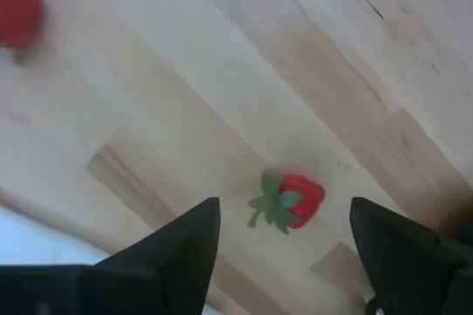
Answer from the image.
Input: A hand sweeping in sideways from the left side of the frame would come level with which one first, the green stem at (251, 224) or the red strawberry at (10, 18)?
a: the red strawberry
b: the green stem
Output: a
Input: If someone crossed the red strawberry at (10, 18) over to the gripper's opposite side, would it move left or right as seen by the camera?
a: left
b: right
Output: b
